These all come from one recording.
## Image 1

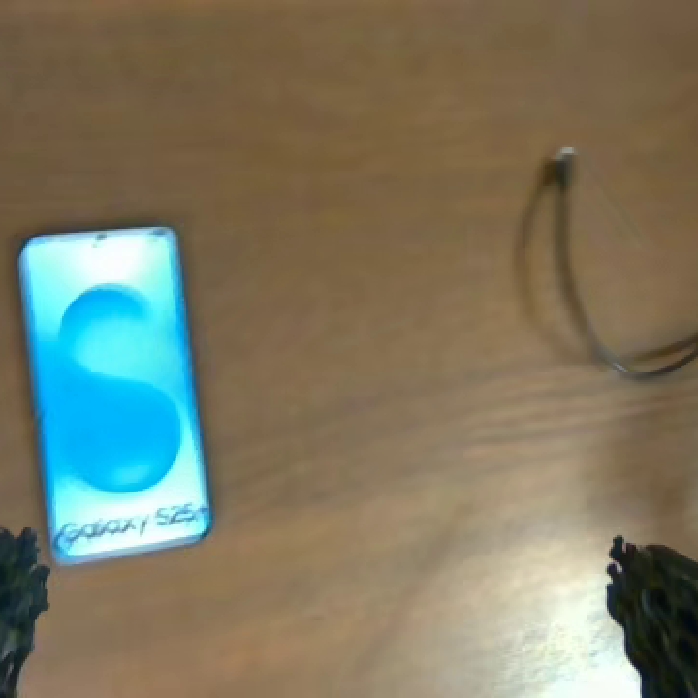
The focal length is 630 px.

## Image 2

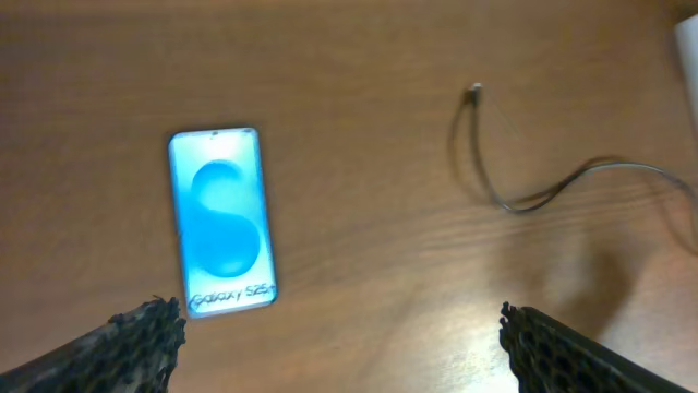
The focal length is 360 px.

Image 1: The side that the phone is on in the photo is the left.
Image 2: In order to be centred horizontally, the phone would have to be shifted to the right.
